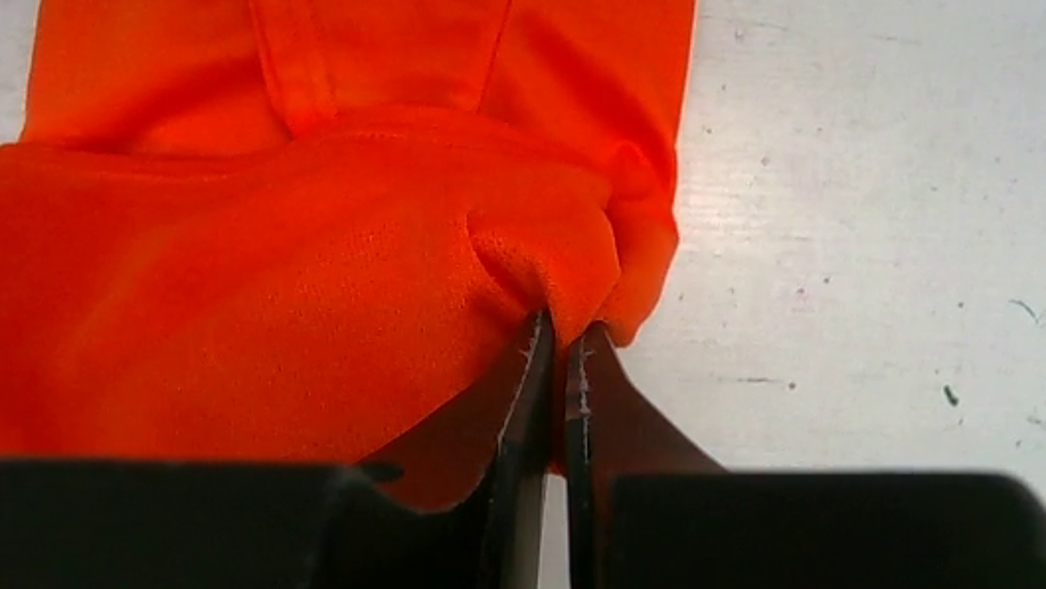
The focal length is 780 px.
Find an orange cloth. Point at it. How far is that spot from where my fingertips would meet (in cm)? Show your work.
Where the fingertips would meet: pixel (562, 335), depth ≈ 14.9 cm
Orange cloth: pixel (364, 28), depth ≈ 26.1 cm
Forward = object depth - fingertip depth = 26.1 - 14.9 = 11.2 cm
Right of the fingertips ≈ -7.2 cm
Down from the fingertips ≈ -9.1 cm
Total distance = √(forward² + right² + down²) = √(11.2² + (-7.2)² + (-9.1)²) = 16.1 cm
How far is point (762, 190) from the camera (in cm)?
28.8
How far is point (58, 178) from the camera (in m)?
0.229
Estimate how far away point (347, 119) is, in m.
0.248
